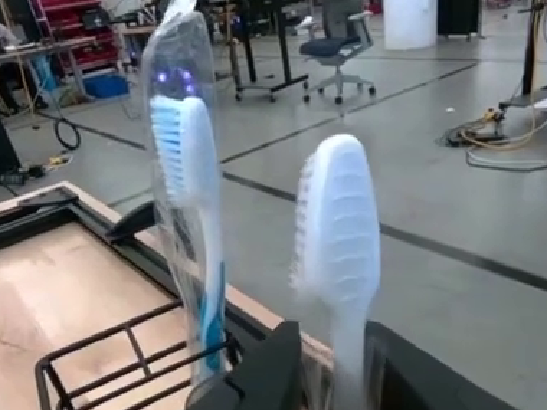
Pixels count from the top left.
If the camera may only move in a straight line, which of the white wrapped toothbrush at 334,216 or the blue-bristled wrapped toothbrush at 187,202 is the longer trip to bump? Format: JSON -> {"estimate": "the blue-bristled wrapped toothbrush"}
Turning the picture a quarter turn clockwise, is the blue-bristled wrapped toothbrush at 187,202 then below or above the white wrapped toothbrush at 334,216? Format: JSON -> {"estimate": "above"}
Flicking between left and right images of a stereo camera here, which would appear to jump more: the white wrapped toothbrush at 334,216 or the blue-bristled wrapped toothbrush at 187,202? Format: JSON -> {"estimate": "the white wrapped toothbrush"}
If I put my fingers on the right side of the white wrapped toothbrush at 334,216, from the camera's view, are they between the white wrapped toothbrush at 334,216 and the blue-bristled wrapped toothbrush at 187,202? Format: JSON -> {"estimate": "no"}
